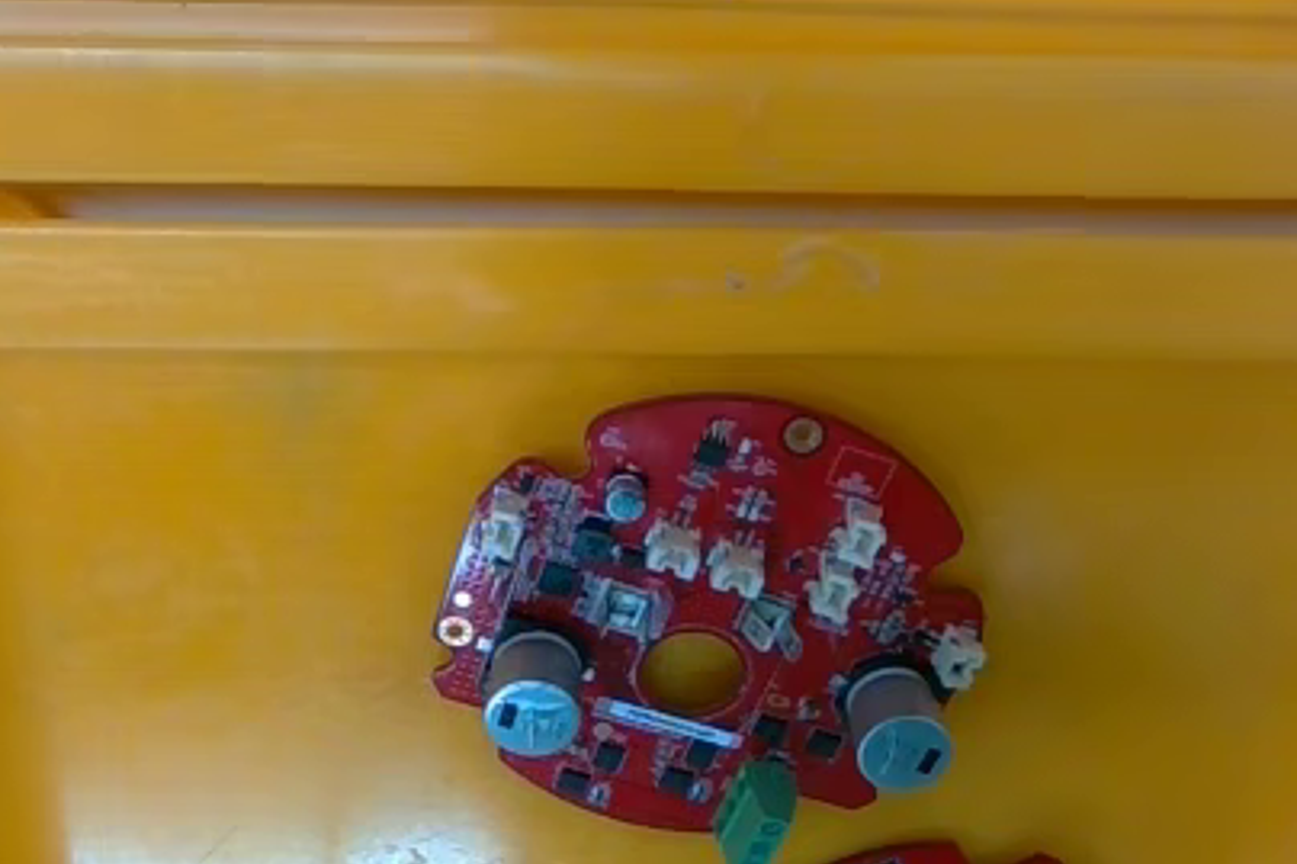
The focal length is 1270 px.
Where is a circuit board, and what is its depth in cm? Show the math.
Position in the image: (807, 550)
Endpoints: (438, 613), (980, 613)
Apparent size = 980 - 438 = 542 px
True size ≈ 9.4 cm
Depth = focal length * true size / apparent size = 1270 * 9.4 / 542 = 22.0 cm
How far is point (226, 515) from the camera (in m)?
0.218
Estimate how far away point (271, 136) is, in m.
0.137
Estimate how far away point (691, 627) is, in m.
0.218
